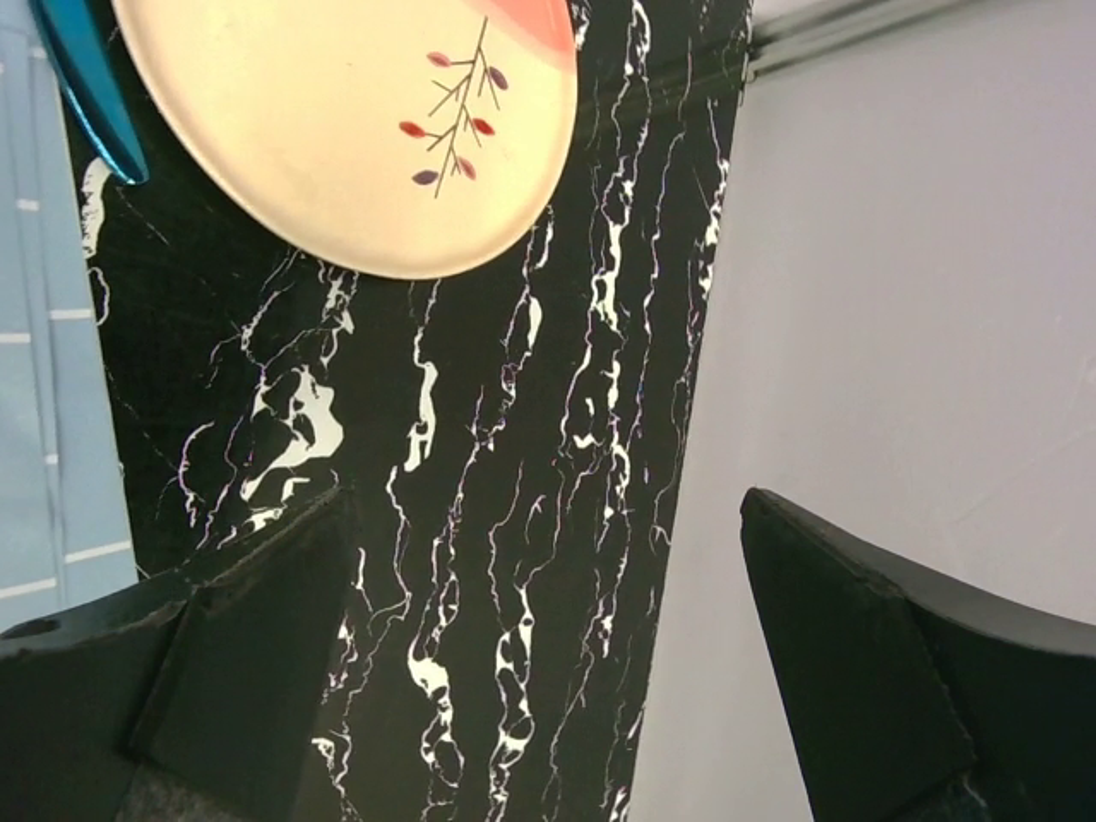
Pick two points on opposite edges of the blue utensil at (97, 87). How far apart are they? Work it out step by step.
Actual size ~ 1.6 cm
Edges: (67, 99), (115, 81)
Apparent size = sqrt((115 - 67)**2 + (99 - 81)**2) = 51 px
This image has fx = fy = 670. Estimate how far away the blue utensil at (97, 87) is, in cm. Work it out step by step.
Distance from the camera = focal length * actual size / apparent size = 670 * 1.6 / 51 = 21.0 cm
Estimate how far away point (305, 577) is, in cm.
11.9
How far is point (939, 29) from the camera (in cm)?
42.9
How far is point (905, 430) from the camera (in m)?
0.41
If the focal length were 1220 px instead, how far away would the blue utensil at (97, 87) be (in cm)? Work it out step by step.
Distance from the camera = focal length * actual size / apparent size = 1220 * 1.6 / 51 = 38.3 cm
